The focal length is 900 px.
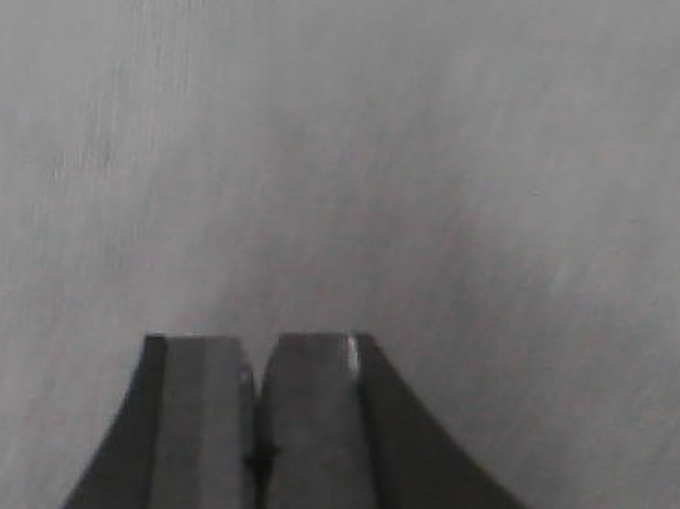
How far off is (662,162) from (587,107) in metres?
0.027

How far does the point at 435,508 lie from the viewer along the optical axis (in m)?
0.083

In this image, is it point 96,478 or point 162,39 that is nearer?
point 96,478

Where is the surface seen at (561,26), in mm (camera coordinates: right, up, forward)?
(72, 75, 299)

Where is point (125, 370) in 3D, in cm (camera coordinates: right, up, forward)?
(-6.2, -3.4, 26.2)

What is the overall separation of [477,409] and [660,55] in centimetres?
12.8

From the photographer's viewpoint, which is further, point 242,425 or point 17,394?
point 17,394

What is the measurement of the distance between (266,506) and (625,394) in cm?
19.6

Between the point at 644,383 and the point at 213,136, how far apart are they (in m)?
0.144

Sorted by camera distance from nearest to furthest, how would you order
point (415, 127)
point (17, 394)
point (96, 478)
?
point (96, 478)
point (17, 394)
point (415, 127)

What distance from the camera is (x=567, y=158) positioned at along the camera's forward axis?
285 millimetres

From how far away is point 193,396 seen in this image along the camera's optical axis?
0.328 feet

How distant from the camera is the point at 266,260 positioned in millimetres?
272

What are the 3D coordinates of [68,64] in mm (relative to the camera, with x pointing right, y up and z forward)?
(-91, 63, 293)

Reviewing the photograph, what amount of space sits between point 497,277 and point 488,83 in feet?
0.210

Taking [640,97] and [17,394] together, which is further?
[640,97]

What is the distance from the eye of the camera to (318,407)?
100mm

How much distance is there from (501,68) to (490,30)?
0.015 metres

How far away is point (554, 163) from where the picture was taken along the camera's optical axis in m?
0.284

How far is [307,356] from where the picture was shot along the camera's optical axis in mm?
108

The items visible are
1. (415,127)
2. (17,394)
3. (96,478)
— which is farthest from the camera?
(415,127)

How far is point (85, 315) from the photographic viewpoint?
26.7cm

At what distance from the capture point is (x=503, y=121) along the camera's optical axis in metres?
0.288
